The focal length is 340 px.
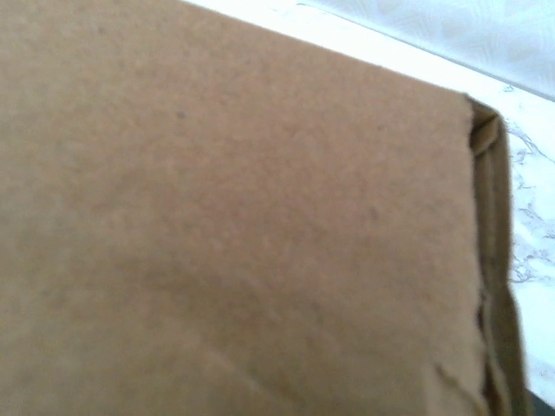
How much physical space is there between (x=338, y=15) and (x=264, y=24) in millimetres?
74

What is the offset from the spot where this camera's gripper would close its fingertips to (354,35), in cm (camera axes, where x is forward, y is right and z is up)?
(20.1, 6.6, 18.8)

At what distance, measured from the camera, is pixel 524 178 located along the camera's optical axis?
25.9cm

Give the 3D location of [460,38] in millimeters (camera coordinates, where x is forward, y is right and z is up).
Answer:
(312, 168, 159)

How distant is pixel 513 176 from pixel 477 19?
14.6 cm

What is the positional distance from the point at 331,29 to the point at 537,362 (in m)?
0.28

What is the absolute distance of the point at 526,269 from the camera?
0.736ft

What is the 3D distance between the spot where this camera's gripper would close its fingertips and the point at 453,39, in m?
0.34

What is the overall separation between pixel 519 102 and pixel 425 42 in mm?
99

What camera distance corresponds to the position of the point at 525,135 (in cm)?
28.0

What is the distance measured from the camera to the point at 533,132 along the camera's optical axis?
0.929 feet

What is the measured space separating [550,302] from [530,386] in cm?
5.7

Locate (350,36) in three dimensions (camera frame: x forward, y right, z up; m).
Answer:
(0.292, 0.063, 0.150)

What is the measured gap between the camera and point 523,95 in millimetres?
301

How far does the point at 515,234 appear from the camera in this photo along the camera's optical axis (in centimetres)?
23.5

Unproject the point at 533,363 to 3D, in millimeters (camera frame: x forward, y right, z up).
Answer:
(198, 150, -89)

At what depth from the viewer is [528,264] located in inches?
8.91

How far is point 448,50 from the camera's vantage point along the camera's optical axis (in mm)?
318

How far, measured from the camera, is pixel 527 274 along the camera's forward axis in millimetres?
223

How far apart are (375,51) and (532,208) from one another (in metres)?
0.17
